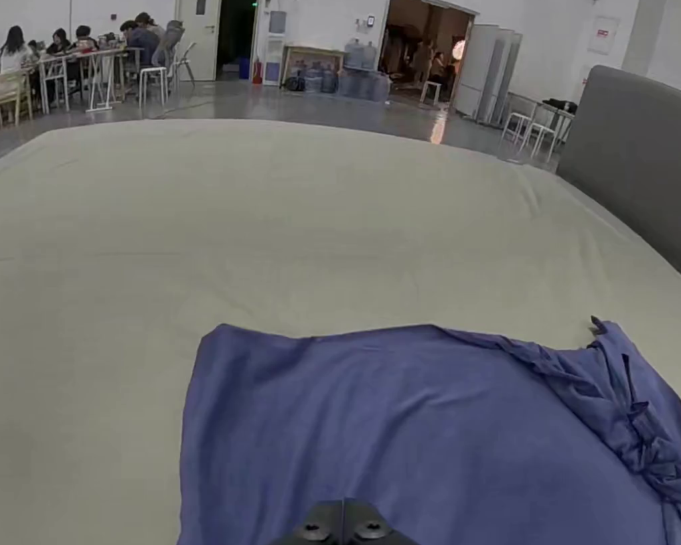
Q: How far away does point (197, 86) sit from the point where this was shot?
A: About 560.8 cm.
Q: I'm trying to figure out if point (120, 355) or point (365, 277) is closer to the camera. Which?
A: It looks like point (120, 355) is nearer.
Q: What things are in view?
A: Blue-purple fabric, a pale covered surface, a gripper tip, people, tables, chairs, large water bottles, doorways and a grey panel.
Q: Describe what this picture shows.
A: A piece of blue-purple fabric lies partly bunched up on a broad pale surface, with a gripper tip at the bottom edge and a room with seated people and open doorways behind.
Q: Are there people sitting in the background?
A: Yes, several people are sitting at tables in the background.
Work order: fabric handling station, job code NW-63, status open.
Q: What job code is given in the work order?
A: NW-63
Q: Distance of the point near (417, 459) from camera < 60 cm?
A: Yes.
